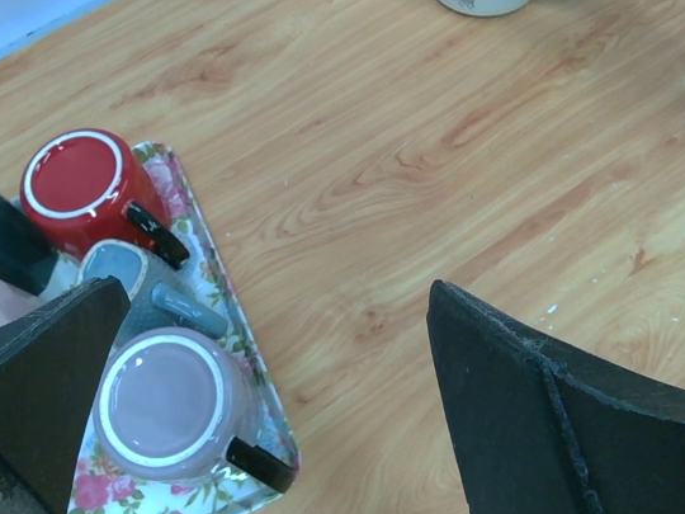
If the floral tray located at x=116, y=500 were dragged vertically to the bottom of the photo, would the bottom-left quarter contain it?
Yes.
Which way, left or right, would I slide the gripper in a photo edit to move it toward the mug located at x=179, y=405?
Left.
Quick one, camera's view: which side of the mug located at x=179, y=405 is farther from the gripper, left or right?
Left.
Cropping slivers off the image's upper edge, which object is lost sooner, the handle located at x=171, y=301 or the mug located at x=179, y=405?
The handle.
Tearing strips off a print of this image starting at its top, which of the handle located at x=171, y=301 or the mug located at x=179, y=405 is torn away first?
The handle.
